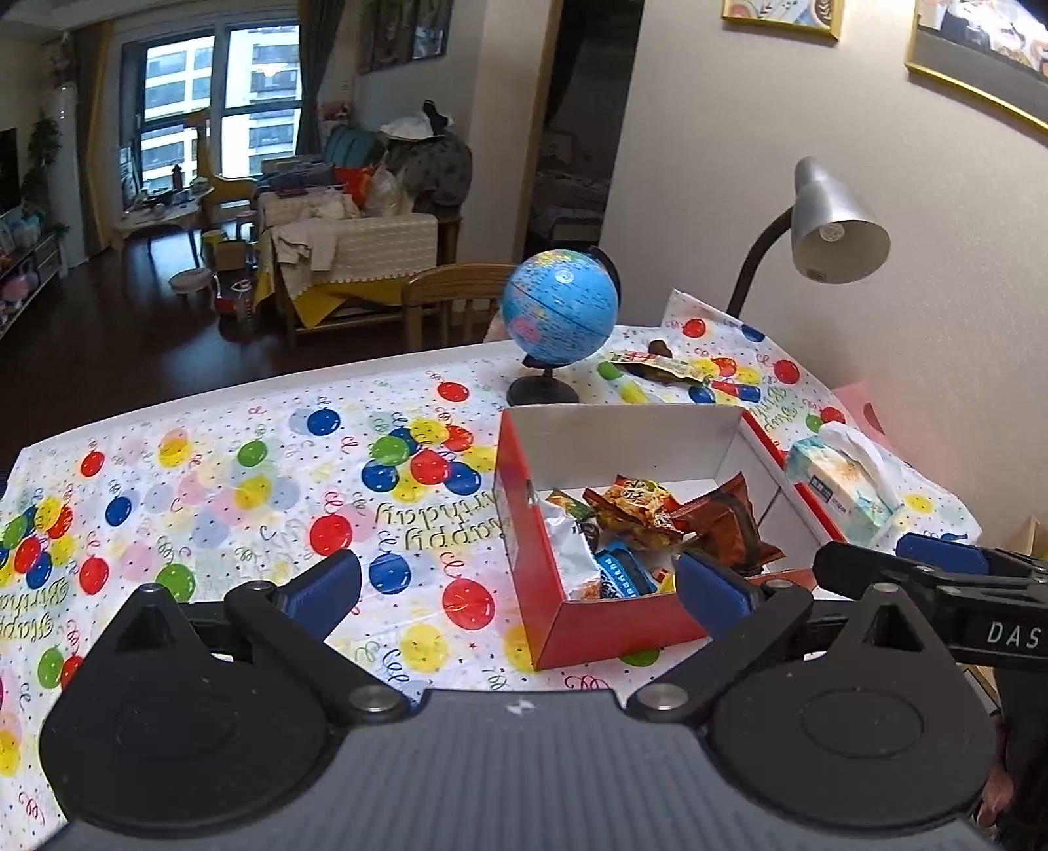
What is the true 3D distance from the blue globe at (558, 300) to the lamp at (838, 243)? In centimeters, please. around 39.3 centimeters
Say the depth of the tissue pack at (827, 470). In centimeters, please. around 50.6 centimeters
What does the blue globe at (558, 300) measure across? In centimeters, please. around 13.3 centimeters
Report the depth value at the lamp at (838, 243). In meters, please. around 0.510 meters
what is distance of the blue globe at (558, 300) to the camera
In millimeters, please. around 520 millimeters
